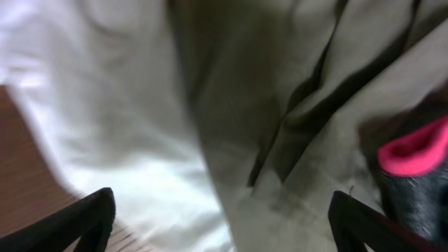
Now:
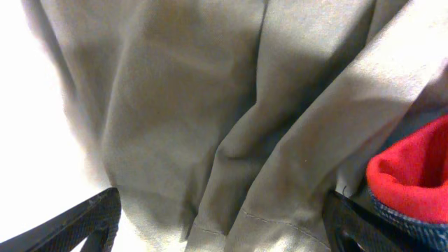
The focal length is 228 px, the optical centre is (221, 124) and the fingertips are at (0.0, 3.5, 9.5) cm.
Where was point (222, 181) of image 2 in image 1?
[285, 143]
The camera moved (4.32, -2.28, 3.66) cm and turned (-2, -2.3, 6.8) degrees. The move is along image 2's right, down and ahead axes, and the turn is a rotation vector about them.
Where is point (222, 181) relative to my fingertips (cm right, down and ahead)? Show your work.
In image 1: (285, 143)
Lens distortion: small
Without the rotation = (285, 143) rotated by (2, 2.3, -6.8) degrees = (296, 127)
Shift in x = 296 - 222 = 74 px
Pixels from centre = 296 - 221 = 75 px
Depth = (focal length × move right - pixels from centre × move ahead) / shift = (228 × 4.32 - 75 × 3.66) / 74 = (984.96 - 274.5) / 74 = 710.46 / 74 = 9.6 cm
Right of the camera = (x - centre x) × depth / focal length = (222 - 221) × 9.6 / 228 = 0.0 cm
Down from the camera = (y - centre y) × depth / focal length = (181 - 124) × 9.6 / 228 = 2.4 cm
From the fingertips = (right, down, depth) - fingertips = (0.0, 2.4, 9.6) - (0.0, 3.5, 9.5) = (0.0, -1.1, 0.1) cm
Between the fingers? maybe
